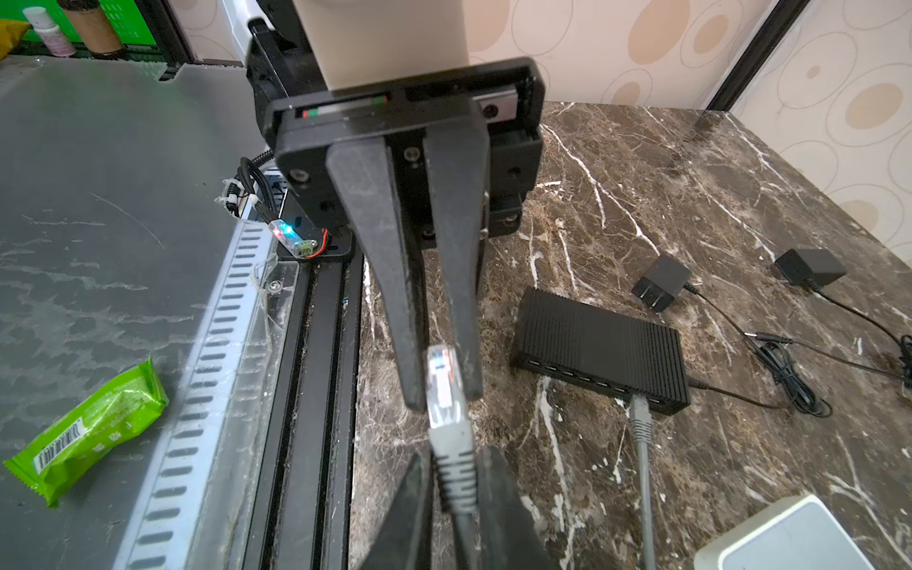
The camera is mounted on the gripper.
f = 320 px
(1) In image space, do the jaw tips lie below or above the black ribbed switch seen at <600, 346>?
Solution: below
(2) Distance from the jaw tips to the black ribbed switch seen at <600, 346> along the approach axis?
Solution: 16 centimeters
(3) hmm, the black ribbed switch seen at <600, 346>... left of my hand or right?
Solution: right
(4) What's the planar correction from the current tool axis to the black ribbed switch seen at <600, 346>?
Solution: right 13 centimeters, down 8 centimeters
